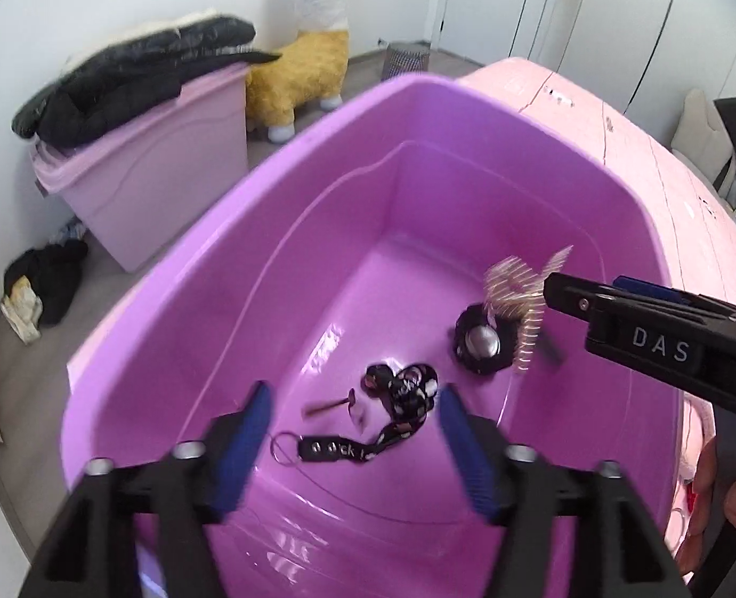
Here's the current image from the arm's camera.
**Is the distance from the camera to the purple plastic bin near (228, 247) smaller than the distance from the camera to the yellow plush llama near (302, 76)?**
yes

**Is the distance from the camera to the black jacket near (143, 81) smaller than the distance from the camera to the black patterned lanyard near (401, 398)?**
no

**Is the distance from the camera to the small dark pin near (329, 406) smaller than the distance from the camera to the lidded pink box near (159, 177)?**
yes

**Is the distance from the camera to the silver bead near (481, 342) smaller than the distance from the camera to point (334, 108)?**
yes

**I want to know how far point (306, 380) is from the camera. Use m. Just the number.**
0.270

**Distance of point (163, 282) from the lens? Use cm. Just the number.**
9.8

